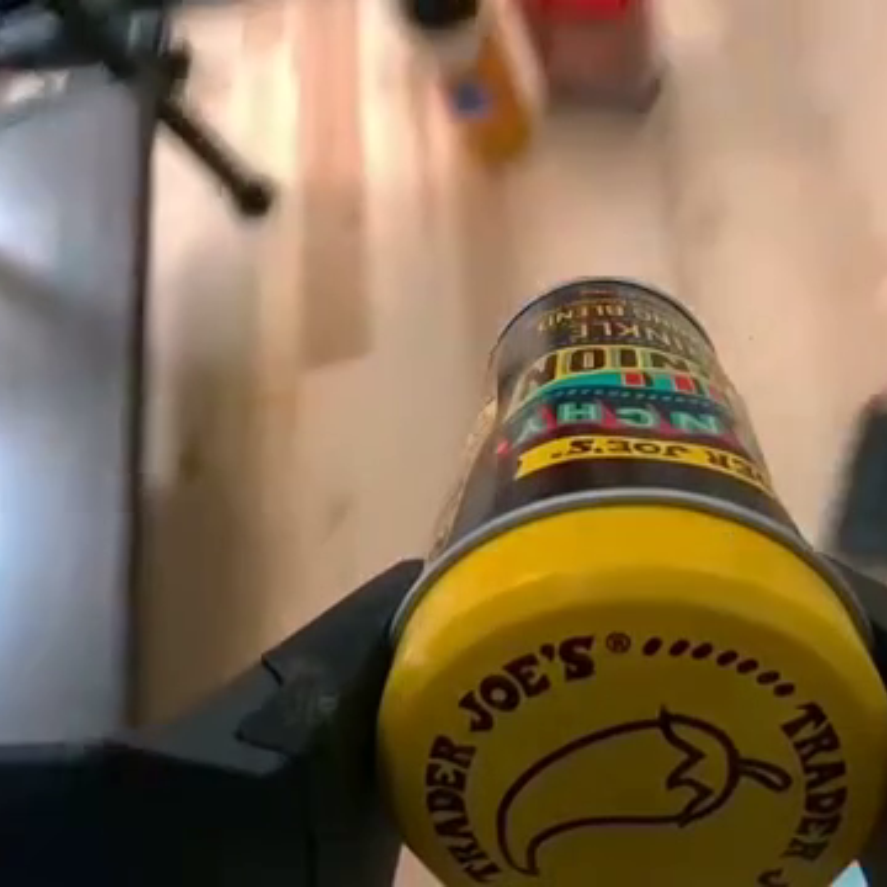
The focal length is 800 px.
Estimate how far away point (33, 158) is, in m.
0.40
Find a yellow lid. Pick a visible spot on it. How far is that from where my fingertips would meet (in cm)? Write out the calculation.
Where the fingertips would meet: at (615, 589), depth ≈ 11.0 cm
Yellow lid: at (639, 715), depth ≈ 6.7 cm
Ahead = object depth − fingertip depth = 6.7 − 11.0 = -4.3 cm
Right of the fingertips ≈ -0.2 cm
Down from the fingertips ≈ 0.3 cm
Straight-line distance = √(ahead² + right² + down²) = √((-4.3)² + (-0.2)² + 0.3²) = 4.3 cm
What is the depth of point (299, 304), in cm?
47.5
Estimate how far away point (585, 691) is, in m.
0.07
